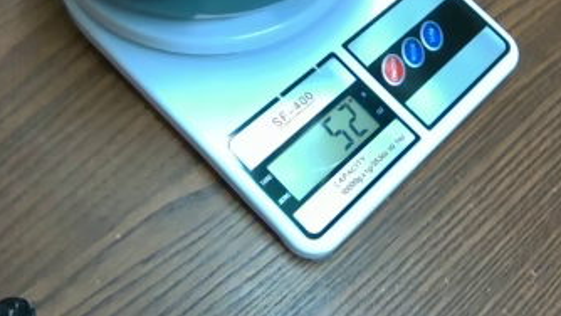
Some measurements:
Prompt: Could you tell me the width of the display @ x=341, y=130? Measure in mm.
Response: Approx. 21 mm

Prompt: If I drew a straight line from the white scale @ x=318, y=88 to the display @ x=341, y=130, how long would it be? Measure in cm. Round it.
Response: Approx. 2 cm

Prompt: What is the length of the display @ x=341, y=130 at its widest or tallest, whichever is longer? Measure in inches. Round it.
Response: Approx. 2 in

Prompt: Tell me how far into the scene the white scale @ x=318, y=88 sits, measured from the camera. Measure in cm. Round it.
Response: Approx. 24 cm

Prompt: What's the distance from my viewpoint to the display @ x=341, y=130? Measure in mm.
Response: Approx. 235 mm

